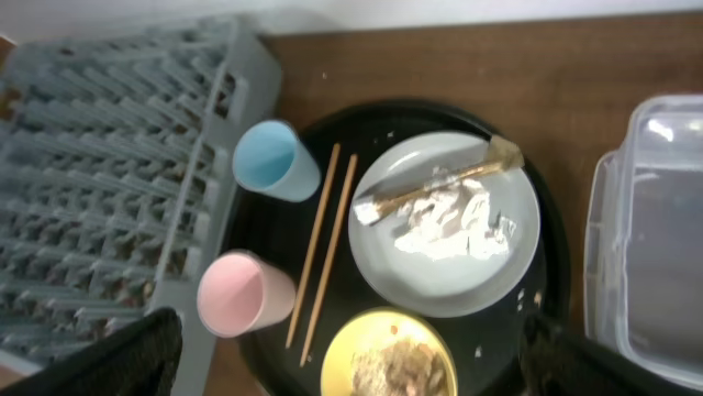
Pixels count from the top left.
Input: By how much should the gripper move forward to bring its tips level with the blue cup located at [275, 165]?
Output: Around 0.317 m forward.
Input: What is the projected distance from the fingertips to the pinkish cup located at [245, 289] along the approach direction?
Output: Roughly 0.227 m.
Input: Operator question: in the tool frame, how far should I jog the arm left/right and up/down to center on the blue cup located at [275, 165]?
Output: The gripper should go 0.087 m left and 0.067 m down.
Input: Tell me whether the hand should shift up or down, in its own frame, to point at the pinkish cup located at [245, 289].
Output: It's down in the gripper's frame.
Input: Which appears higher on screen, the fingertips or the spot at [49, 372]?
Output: In the photo, the fingertips appear higher than the spot at [49, 372].
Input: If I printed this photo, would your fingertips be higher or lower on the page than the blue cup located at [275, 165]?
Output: The fingertips are lower in the photo.
